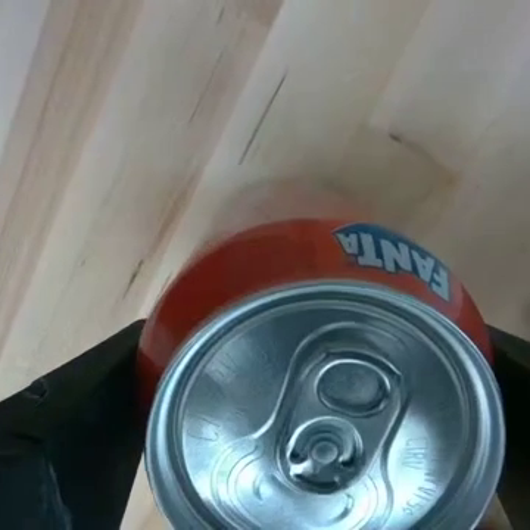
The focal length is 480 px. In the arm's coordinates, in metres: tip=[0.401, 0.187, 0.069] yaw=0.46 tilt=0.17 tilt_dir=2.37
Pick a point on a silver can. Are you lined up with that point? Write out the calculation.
Silver can: at (327, 412)
Going straight down, the gripper lands at: (316, 345)
Error right in the picture ≈ 0.000 m
Error up in the picture ≈ 0.003 m
Picture right, in the arm's axes = (cos(yaw), sin(yaw)) = (cos(0.46), sin(0.46)) = (0.896, 0.444)
Picture up, in the arm's axes = (-sin(yaw), cos(yaw)) = (-0.444, 0.896)
Move = error right × picture right + error up × picture up = 0.000 × (0.896, 0.444) + 0.003 × (-0.444, 0.896) = (-0.001, 0.003) m
Goal = tip + move = (0.401, 0.187) + (-0.001, 0.003) = (0.400, 0.190) m
Distance to move = √((-0.001)² + 0.003²) = 0.003 m
Lined up (within 0.02 m)? 0.003 < 0.02, so yes
